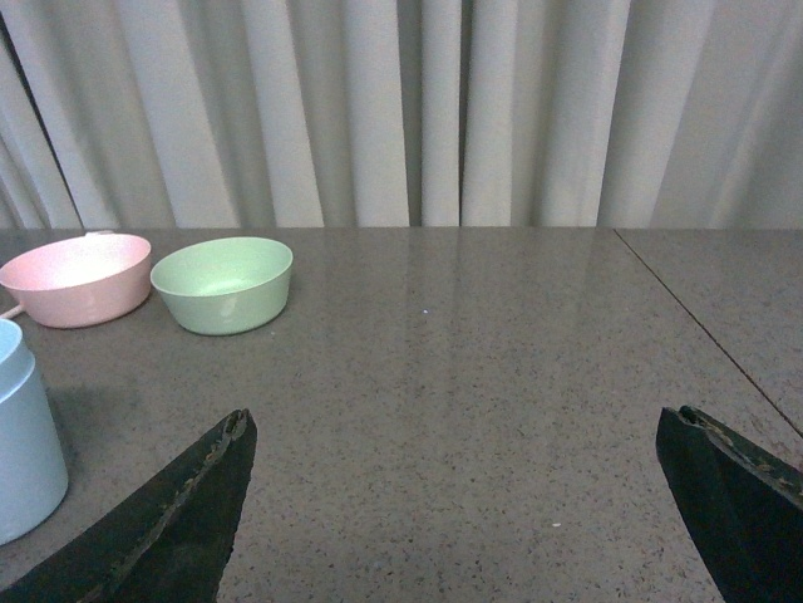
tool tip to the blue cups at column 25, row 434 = 23.6 cm.
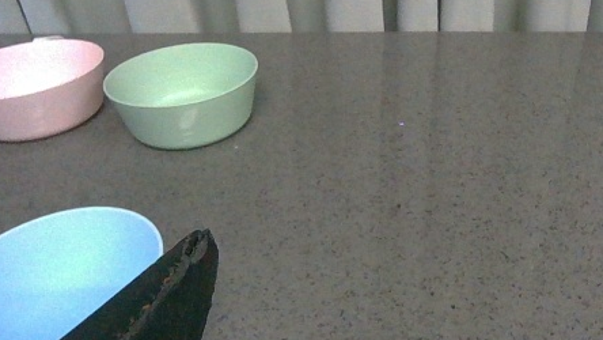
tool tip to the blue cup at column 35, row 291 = 20.5 cm.
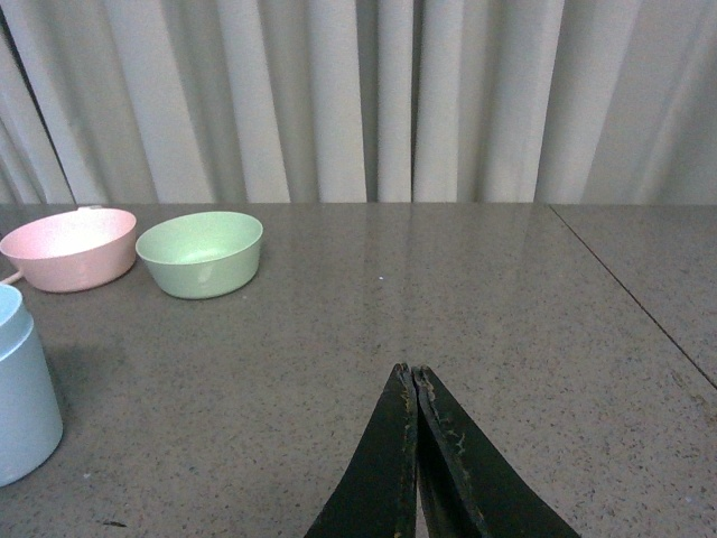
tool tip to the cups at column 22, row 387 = 23.6 cm.
